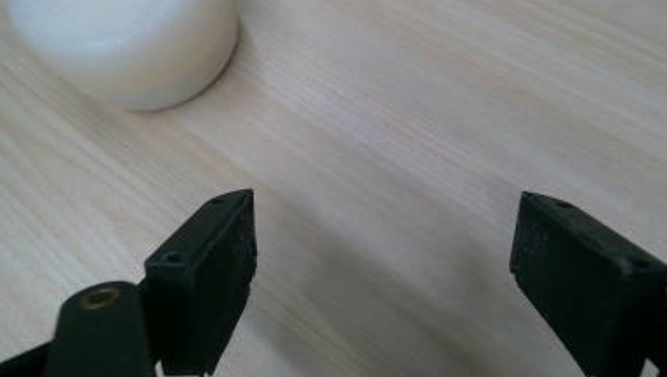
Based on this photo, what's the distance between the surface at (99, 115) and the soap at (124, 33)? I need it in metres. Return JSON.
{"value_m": 0.049}
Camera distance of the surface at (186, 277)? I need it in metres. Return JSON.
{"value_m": 0.064}
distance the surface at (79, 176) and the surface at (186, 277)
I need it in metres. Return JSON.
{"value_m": 0.102}
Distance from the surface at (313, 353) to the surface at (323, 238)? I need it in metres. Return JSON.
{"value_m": 0.035}
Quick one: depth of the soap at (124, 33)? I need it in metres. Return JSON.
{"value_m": 0.109}
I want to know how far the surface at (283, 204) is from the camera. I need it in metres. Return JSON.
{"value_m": 0.128}
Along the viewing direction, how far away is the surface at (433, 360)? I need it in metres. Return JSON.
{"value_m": 0.110}
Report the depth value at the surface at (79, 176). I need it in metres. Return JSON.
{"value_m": 0.139}
